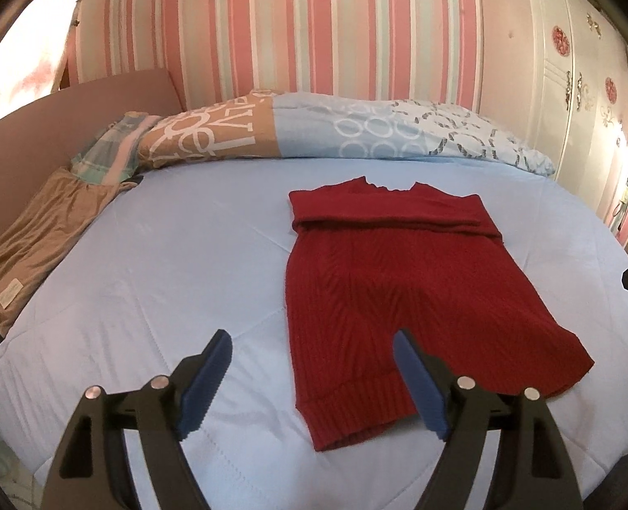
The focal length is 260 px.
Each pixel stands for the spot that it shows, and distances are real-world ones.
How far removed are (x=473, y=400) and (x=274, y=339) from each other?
24.6cm

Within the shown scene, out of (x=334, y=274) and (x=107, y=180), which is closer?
(x=334, y=274)

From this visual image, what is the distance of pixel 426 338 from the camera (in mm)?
258

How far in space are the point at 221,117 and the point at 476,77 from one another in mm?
1778

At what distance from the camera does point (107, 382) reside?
0.687 feet

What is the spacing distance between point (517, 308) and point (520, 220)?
1.191 ft

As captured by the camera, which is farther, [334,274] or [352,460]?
[334,274]

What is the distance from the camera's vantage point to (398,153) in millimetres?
764

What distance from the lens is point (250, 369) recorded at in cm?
24.8

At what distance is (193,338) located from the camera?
0.28 m

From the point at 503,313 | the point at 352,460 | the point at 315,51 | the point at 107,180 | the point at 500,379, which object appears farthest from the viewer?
the point at 315,51

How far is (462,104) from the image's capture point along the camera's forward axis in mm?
1404

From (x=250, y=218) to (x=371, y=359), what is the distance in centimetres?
37.9

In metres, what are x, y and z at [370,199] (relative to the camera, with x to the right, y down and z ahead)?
(0.112, -0.110, 0.491)

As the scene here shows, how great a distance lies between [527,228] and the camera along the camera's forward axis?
0.47m

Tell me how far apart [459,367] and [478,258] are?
0.23 meters

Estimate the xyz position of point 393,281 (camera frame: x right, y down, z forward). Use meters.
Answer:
(0.107, 0.035, 0.329)

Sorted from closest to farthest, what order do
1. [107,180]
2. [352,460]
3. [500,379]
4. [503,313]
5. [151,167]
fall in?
[352,460] → [500,379] → [503,313] → [107,180] → [151,167]

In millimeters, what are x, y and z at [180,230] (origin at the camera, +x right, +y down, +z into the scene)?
(-277, -52, 477)

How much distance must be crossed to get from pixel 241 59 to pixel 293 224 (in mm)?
1587

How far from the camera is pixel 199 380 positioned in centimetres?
7.4

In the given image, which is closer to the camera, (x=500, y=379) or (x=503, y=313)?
(x=500, y=379)

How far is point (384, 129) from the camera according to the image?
74.4 centimetres
